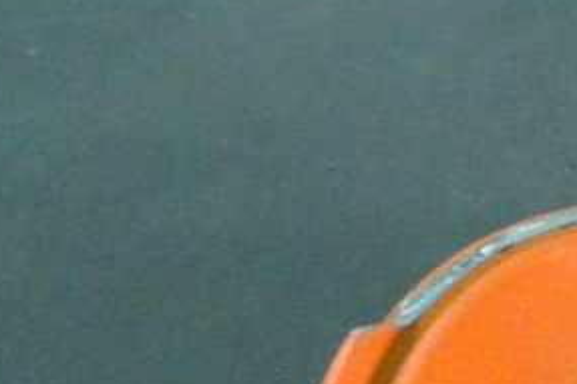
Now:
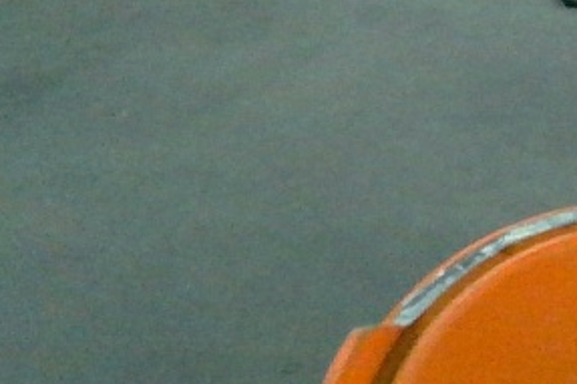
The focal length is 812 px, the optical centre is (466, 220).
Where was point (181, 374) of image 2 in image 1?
out of view
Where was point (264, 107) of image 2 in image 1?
[219, 22]
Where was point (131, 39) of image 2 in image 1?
out of view
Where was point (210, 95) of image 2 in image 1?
[144, 9]
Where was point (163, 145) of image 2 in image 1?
[90, 100]
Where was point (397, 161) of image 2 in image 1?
[410, 97]
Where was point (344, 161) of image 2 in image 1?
[339, 104]
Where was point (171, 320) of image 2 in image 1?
out of view
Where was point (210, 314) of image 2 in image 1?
out of view
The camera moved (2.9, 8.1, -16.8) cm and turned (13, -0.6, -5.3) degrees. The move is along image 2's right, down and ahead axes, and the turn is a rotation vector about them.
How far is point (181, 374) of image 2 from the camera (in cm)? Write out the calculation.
Match in image 1: out of view, so can't triangulate
Depth ≈ 42.4 cm
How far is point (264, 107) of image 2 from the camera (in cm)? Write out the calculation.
Match in image 1: (219, 22)
Lens distortion: small
Without the rotation = (219, 22) rotated by (-13, 0.6, 5.3) degrees = (246, 189)
Disparity in y = 189 − 107 = 82 px
Pixels from centre = 189 − 220 = -31 px
Depth = (focal length × move down − pixels from centre × move ahead) / disparity = (812 × 8.1 − (-31) × (-16.8)) / 82 = (6577.2 − 520.8) / 82 = 6056.4 / 82 = 73.9 cm
